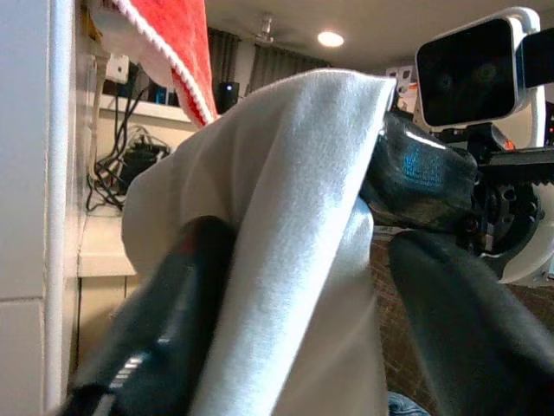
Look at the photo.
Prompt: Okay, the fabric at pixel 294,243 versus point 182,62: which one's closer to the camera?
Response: the fabric at pixel 294,243

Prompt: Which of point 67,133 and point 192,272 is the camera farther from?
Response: point 67,133

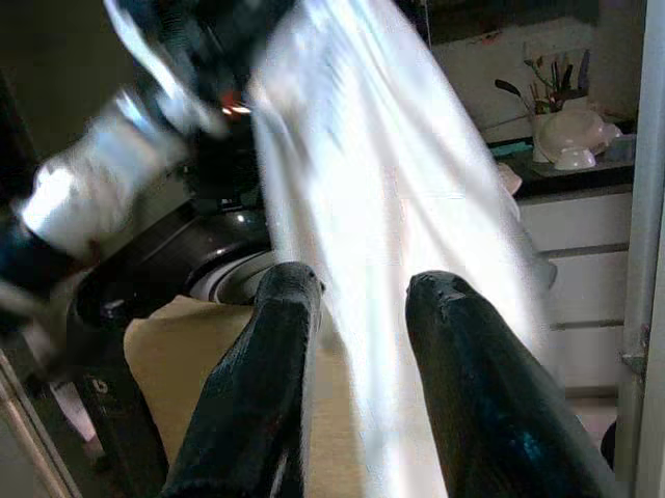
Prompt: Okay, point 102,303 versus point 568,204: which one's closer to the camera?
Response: point 102,303

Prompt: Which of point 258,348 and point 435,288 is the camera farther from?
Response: point 435,288

